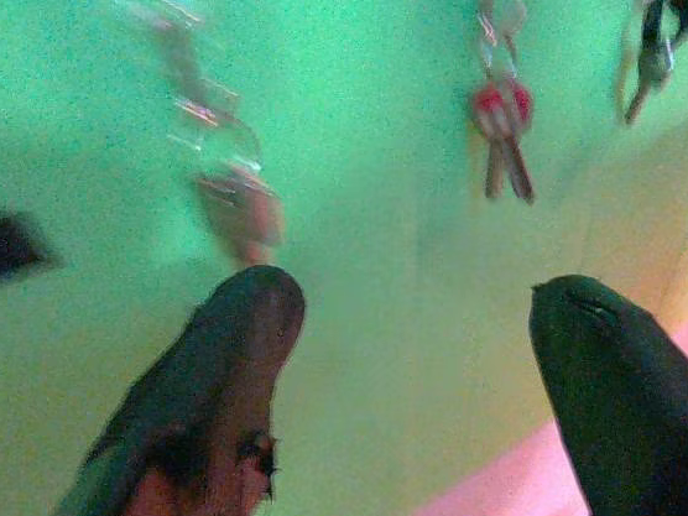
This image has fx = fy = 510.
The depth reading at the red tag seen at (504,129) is one hundred sixty-four millimetres.
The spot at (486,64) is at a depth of one hundred fifty-five millimetres.
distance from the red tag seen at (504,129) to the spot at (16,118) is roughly one hundred thirty-three millimetres
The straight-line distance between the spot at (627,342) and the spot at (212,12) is one hundred one millimetres.
